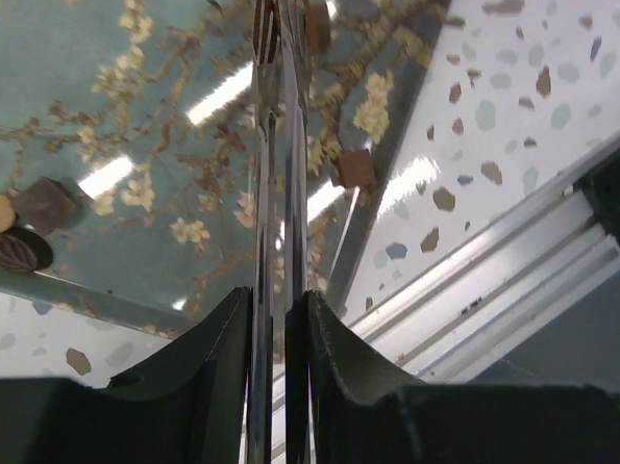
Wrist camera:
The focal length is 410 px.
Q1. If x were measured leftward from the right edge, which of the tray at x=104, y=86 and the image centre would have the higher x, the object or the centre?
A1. The object

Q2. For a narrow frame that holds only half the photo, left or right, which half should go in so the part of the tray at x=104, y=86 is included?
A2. Left

